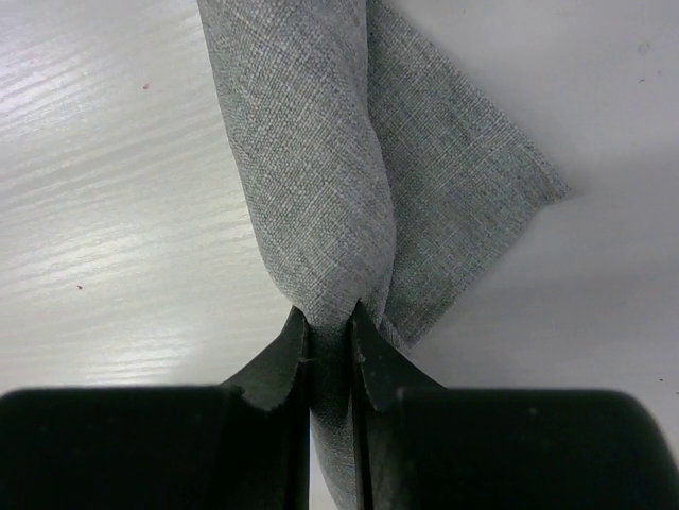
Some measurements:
Q: The spot at pixel (x=430, y=366): less than 0.1 meters from camera? Answer in JSON.
A: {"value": false}
Q: Compute the depth of the spot at pixel (x=315, y=46) in camera coordinates. (in m) Answer in JSON.
A: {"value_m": 0.110}
Q: Distance of the spot at pixel (x=528, y=238) from the lens? (in m) Answer in JSON.
A: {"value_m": 0.135}
